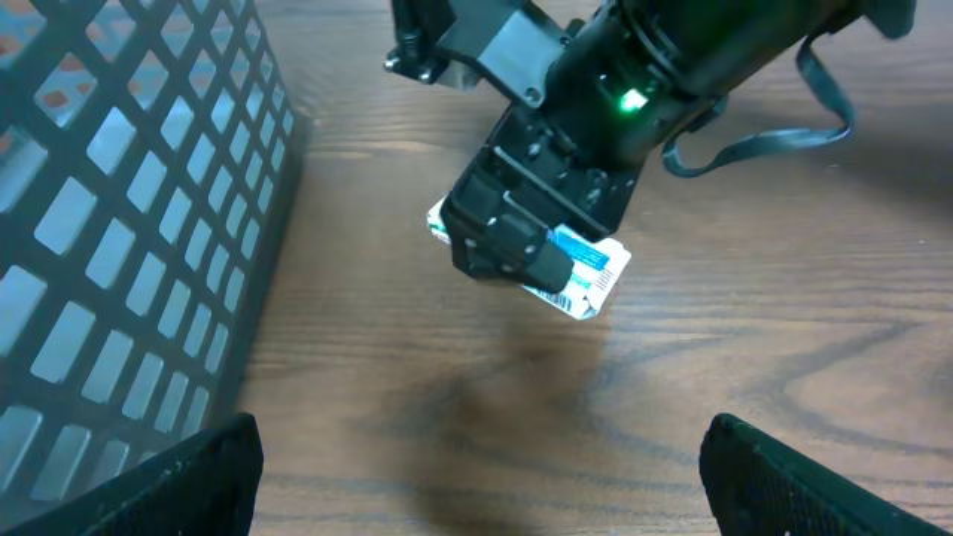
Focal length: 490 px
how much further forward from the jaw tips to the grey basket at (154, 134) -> 0.137m
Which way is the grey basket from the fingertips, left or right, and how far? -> 0.139m left
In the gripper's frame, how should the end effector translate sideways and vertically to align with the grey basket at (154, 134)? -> 0.139m left, 0.034m up
